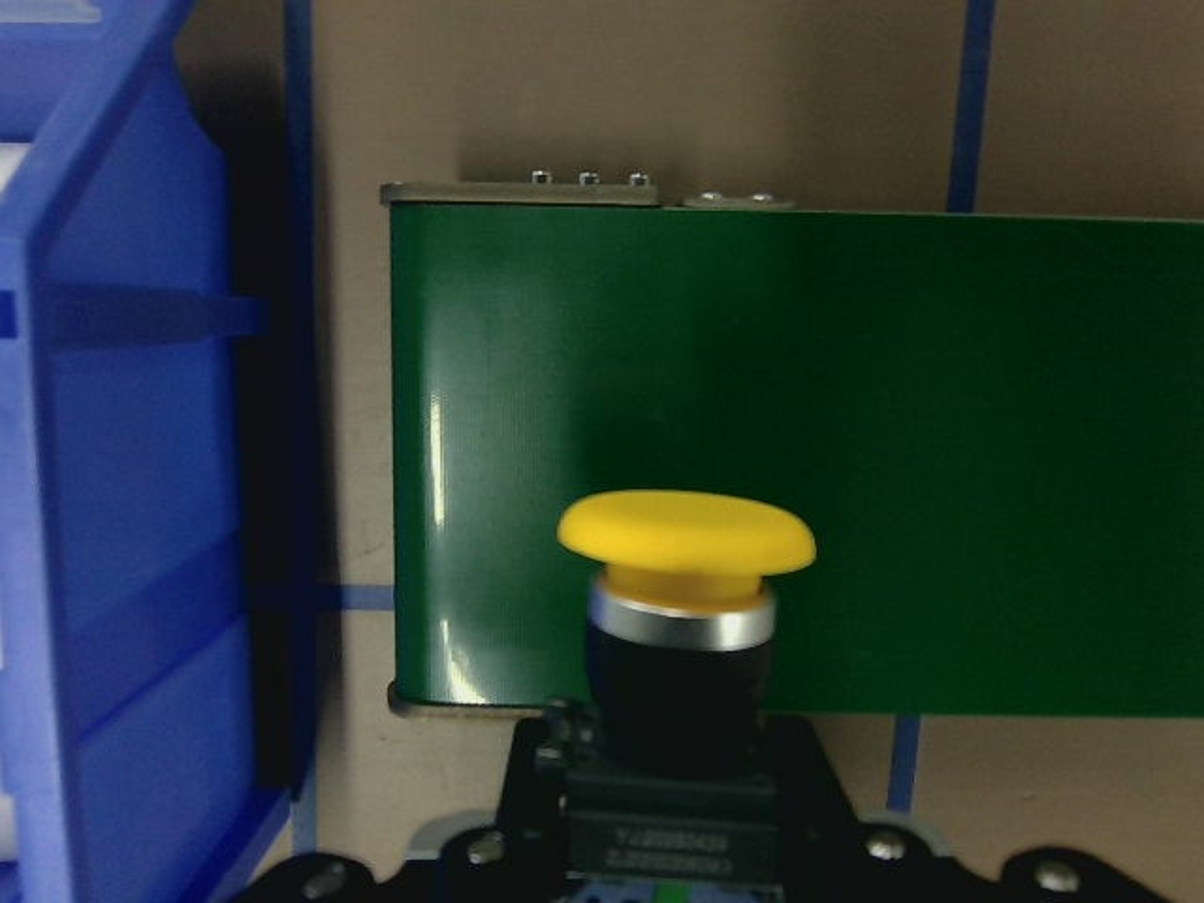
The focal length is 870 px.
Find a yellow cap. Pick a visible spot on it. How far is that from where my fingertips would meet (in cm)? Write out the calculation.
Where the fingertips would meet: at (674, 767), depth ≈ 16.0 cm
Yellow cap: at (680, 550), depth ≈ 13.5 cm
Forward = object depth − fingertip depth = 13.5 − 16.0 = -2.5 cm
Right of the fingertips ≈ -0.1 cm
Down from the fingertips ≈ -4.3 cm
Distance = √(forward² + right² + down²) = √((-2.5)² + (-0.1)² + (-4.3)²) = 5.0 cm
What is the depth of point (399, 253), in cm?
21.9
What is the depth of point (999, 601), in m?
0.23
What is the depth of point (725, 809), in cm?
12.9
